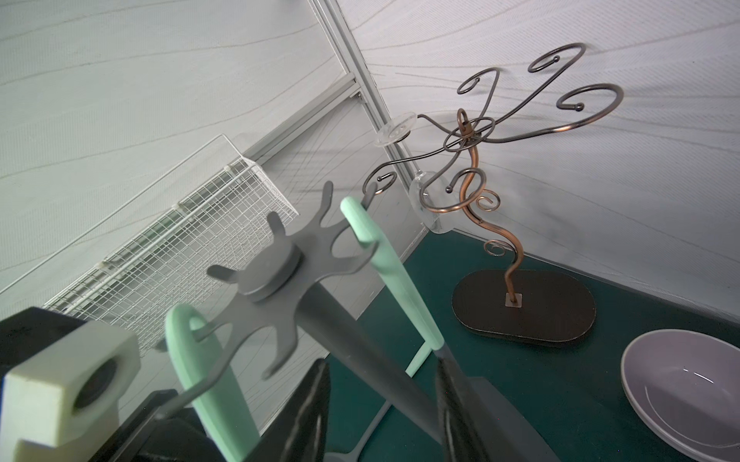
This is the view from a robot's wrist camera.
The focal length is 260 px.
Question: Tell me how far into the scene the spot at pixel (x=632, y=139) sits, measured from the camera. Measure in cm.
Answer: 29.4 cm

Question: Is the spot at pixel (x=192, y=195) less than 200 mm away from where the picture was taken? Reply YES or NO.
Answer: NO

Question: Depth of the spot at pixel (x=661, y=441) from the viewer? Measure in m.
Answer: 0.288 m

